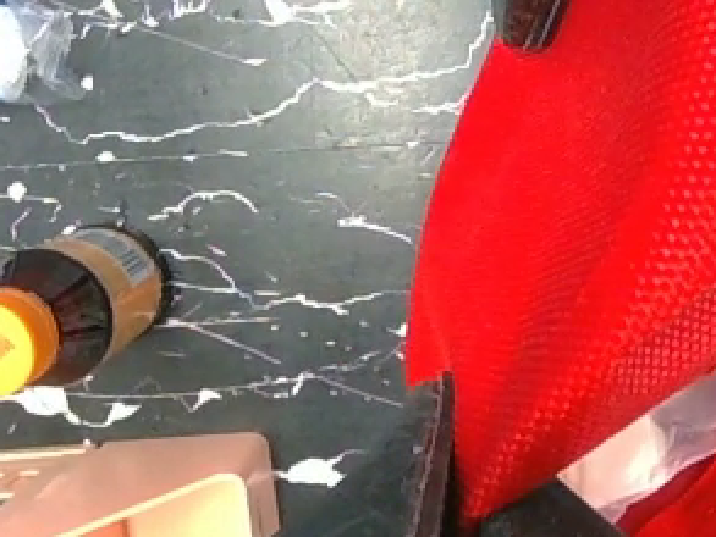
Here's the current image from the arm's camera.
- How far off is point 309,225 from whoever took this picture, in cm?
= 36.1
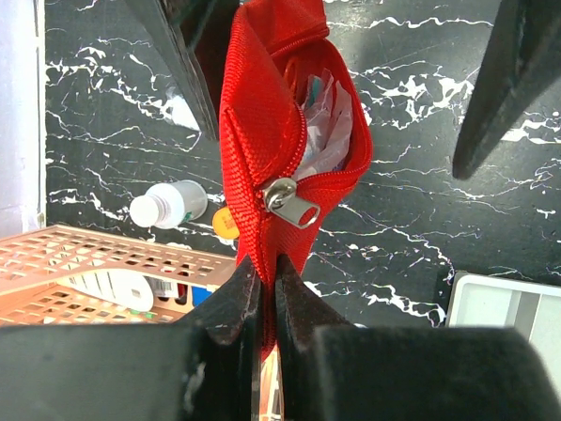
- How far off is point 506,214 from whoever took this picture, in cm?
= 36.2
